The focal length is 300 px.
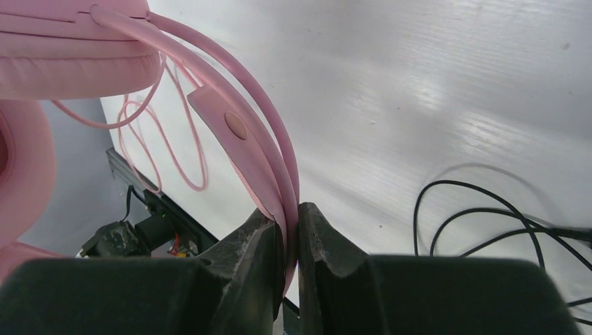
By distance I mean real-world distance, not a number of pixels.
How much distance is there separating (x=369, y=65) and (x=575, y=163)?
0.437 ft

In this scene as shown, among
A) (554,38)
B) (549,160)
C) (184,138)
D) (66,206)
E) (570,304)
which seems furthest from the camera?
(66,206)

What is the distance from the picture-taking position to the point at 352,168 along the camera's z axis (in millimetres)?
265

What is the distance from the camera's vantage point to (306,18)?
0.770 feet

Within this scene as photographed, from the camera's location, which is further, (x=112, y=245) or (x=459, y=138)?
(x=112, y=245)

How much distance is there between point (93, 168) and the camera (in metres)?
0.74

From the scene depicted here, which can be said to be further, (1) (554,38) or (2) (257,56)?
(2) (257,56)

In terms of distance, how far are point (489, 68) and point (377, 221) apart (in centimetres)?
15.0

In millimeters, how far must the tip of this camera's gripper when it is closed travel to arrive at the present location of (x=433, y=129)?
120

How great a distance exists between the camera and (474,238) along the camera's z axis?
0.709 ft

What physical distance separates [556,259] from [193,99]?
231mm

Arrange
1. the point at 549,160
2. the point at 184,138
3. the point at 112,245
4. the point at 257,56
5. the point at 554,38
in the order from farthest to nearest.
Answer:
the point at 112,245
the point at 184,138
the point at 257,56
the point at 549,160
the point at 554,38

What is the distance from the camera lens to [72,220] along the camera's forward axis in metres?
0.75

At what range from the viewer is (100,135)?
72.3cm

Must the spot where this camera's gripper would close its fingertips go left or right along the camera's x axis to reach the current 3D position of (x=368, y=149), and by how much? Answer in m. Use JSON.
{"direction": "right", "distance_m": 0.064}

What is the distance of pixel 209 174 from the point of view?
1.468 feet

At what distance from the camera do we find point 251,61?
294 millimetres

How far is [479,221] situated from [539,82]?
97 millimetres

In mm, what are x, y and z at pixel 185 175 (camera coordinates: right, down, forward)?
(-182, 16, 505)

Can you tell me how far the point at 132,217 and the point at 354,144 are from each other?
744 mm

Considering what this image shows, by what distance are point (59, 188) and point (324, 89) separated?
28.85 inches

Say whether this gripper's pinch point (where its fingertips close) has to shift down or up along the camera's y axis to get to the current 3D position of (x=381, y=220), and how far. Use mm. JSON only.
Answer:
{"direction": "down", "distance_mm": 30}

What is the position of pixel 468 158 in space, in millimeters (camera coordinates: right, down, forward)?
(115, -5, 197)

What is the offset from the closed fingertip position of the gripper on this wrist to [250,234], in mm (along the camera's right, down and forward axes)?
(-11, 3, -54)

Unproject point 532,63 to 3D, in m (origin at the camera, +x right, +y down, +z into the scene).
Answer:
(0.126, -0.054, 0.157)

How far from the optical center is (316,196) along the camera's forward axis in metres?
0.31

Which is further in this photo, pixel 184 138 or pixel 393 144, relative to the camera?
pixel 184 138
